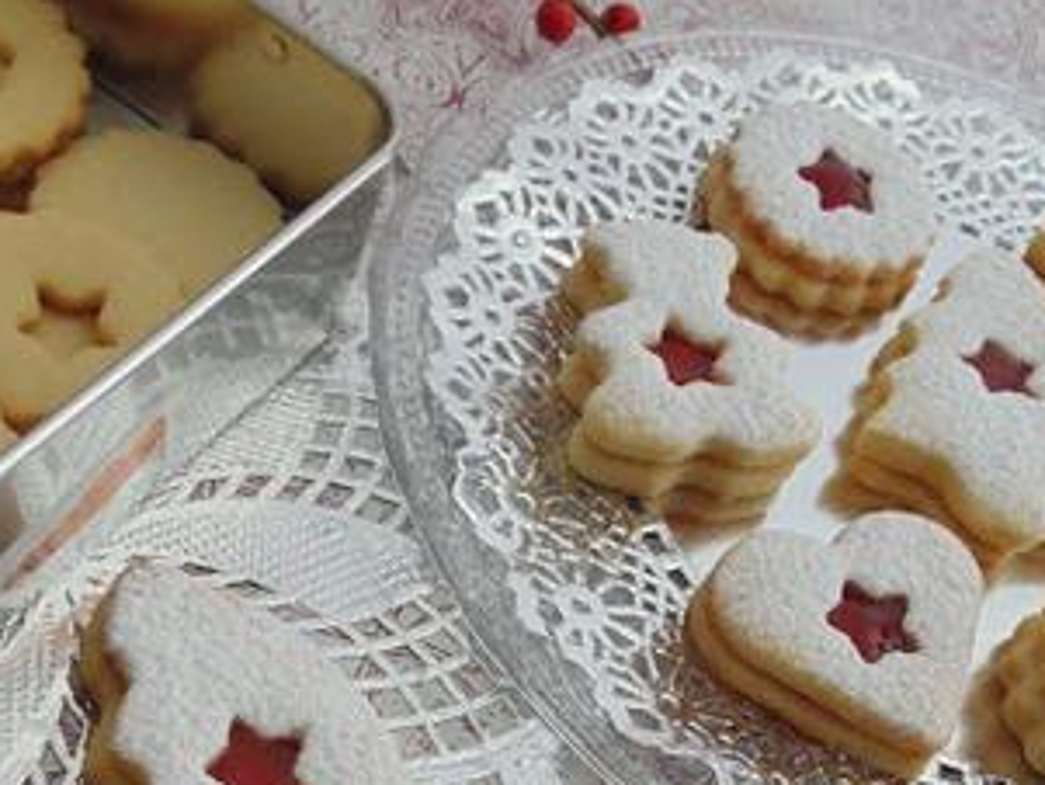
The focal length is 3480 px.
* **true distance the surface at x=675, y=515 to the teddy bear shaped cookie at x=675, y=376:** 2.4 centimetres
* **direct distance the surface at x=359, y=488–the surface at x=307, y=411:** 1.8 centimetres
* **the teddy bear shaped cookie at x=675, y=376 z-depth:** 59.6 centimetres
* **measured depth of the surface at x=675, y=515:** 59.9 centimetres
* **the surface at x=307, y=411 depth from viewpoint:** 59.7 centimetres
